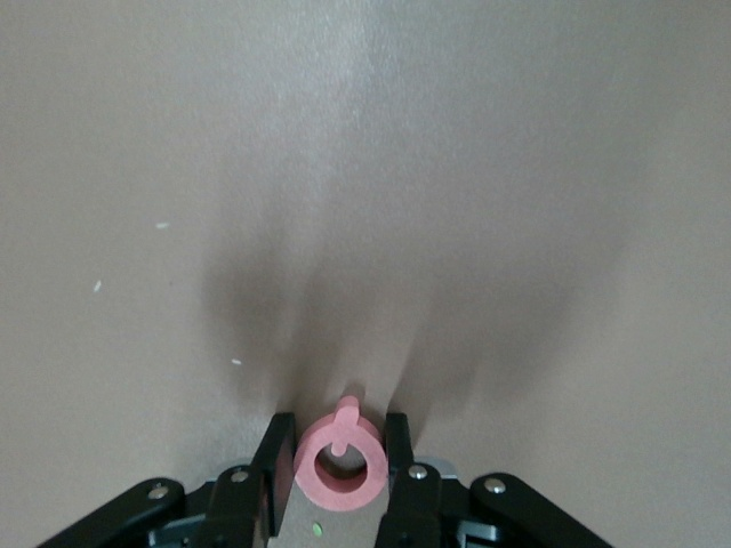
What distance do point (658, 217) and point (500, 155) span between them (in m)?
0.06

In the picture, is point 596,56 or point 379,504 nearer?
point 596,56

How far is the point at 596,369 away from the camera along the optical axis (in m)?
0.16

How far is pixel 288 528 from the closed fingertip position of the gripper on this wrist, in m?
0.04

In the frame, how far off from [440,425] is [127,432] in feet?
0.37

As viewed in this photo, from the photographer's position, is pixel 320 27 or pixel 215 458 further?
pixel 215 458

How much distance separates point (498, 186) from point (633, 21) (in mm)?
66

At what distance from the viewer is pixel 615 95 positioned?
14.3 centimetres

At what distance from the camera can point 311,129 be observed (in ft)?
0.47

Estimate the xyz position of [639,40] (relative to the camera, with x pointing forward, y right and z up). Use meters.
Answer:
(0.140, 0.087, 0.076)

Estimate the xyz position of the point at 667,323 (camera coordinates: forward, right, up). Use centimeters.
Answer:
(15.3, 10.5, -1.7)

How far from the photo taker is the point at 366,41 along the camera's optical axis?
0.462 ft

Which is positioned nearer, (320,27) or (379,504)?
(320,27)

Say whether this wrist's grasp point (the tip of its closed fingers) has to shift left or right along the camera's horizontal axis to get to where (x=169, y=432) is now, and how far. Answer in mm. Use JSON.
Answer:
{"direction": "left", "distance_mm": 61}

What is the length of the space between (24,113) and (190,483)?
0.14 metres

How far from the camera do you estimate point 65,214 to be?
149 millimetres

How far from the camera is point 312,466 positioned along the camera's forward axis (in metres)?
0.15

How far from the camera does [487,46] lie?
14.1 centimetres

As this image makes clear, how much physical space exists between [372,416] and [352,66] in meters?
0.12

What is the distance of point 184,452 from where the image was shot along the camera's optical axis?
161 mm

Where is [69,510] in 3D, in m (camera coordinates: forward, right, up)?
(0.164, -0.112, -0.088)

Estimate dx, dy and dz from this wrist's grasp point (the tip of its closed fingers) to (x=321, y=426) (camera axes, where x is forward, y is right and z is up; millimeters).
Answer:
(-14, -5, 8)

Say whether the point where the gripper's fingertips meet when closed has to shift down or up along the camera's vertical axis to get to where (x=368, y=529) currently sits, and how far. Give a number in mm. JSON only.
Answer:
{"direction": "down", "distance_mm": 36}

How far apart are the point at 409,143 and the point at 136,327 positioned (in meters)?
0.11

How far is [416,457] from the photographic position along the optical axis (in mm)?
161
